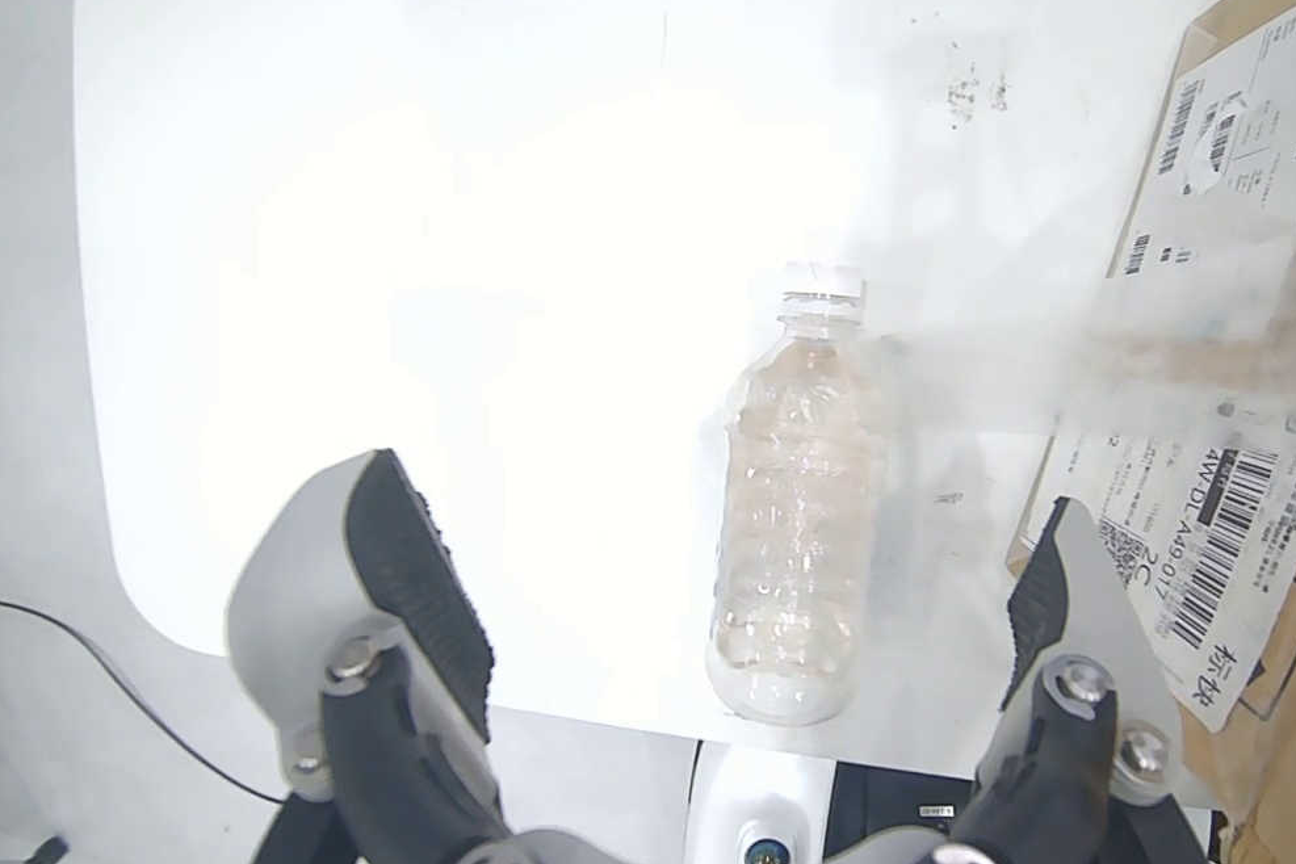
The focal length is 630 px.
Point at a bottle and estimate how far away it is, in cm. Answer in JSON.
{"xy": [804, 479], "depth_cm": 22.8}
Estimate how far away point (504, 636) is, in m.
0.320
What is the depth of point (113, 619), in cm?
105.6
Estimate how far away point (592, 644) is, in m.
0.318
